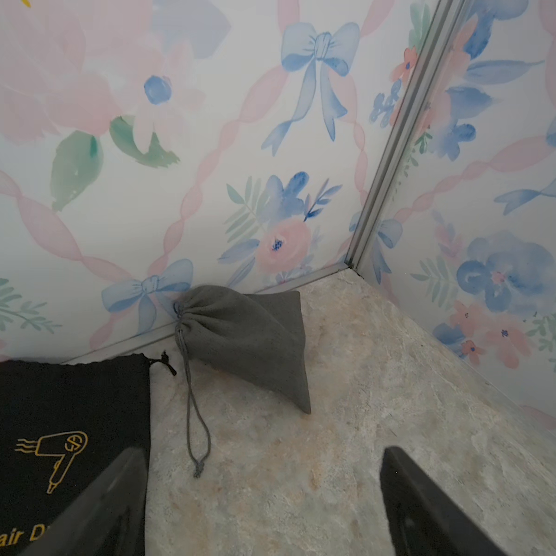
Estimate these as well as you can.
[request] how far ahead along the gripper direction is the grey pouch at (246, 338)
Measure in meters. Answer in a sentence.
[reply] Along the tool axis, the grey pouch at (246, 338) sits beyond the tool tip by 0.291 meters.
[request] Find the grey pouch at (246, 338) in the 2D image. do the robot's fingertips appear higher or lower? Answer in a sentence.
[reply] The robot's fingertips are lower in the 2D image.
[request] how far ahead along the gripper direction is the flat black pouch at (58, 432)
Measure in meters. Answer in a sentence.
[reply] Along the tool axis, the flat black pouch at (58, 432) sits beyond the tool tip by 0.195 meters.
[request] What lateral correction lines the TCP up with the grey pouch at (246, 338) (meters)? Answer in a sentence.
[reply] The left/right displacement of the grey pouch at (246, 338) relative to the tool tip is 0.026 meters left.
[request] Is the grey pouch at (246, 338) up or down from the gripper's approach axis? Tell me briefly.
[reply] It's down in the gripper's frame.
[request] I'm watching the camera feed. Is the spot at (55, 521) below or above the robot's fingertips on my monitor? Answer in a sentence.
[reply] In the image, the spot at (55, 521) is below the robot's fingertips.
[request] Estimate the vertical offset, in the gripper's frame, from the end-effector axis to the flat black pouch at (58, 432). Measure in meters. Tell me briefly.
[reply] Shift 0.231 meters down.
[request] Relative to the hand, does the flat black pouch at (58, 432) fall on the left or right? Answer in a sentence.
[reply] The side of the gripper that the flat black pouch at (58, 432) is on is the left.
